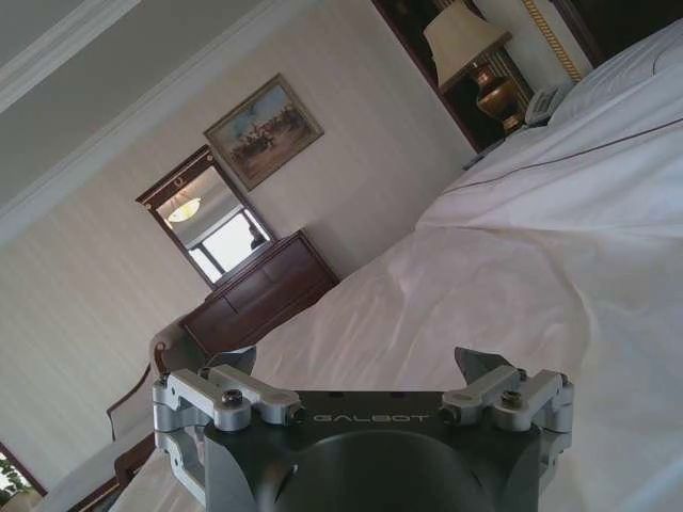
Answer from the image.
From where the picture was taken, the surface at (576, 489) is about 1 ft away.
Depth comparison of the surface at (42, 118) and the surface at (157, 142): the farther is the surface at (157, 142).
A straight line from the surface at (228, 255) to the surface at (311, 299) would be 3 ft long.
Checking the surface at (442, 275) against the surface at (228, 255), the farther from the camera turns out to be the surface at (228, 255).
